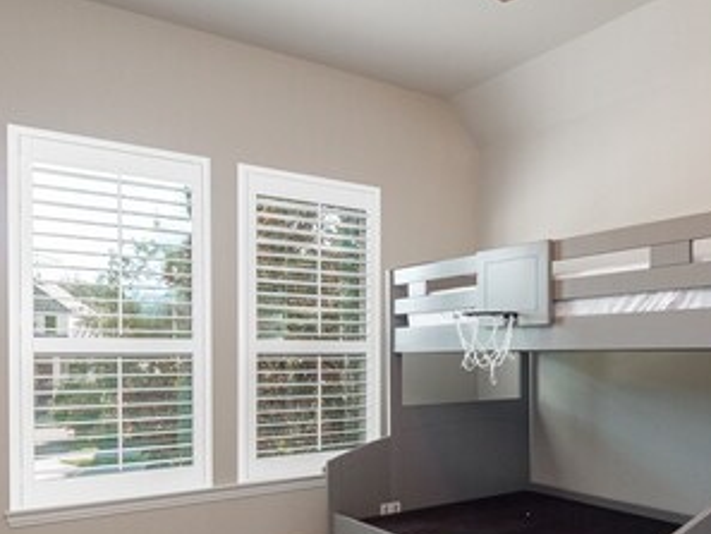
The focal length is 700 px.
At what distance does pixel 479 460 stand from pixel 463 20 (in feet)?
7.49

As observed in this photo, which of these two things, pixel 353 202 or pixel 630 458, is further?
pixel 353 202

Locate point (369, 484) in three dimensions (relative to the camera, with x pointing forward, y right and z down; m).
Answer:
(3.44, 0.08, 1.11)

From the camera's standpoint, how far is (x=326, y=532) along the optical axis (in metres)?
3.63

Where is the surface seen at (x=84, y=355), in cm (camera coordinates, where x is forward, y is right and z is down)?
(340, -124, 44)

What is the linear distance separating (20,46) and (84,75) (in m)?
0.26

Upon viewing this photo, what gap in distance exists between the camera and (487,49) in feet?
12.5

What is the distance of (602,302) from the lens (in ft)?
7.95

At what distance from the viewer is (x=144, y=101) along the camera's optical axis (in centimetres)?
367

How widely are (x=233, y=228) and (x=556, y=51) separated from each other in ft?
6.27

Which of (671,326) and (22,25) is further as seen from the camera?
(22,25)

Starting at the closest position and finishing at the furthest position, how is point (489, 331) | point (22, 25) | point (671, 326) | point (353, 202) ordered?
point (671, 326), point (489, 331), point (22, 25), point (353, 202)

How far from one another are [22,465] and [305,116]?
7.43ft

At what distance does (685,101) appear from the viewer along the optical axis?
3404 mm

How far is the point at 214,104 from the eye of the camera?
385 cm

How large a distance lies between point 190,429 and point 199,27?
1999 millimetres

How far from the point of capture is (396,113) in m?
4.41

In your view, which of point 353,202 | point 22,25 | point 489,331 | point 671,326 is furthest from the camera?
point 353,202

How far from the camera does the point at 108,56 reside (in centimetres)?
362

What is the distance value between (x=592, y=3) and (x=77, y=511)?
328cm

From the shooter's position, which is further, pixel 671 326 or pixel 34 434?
pixel 34 434

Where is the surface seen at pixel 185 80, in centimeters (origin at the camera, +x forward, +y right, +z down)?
(379, -81, -89)

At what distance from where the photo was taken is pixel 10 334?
3.26m
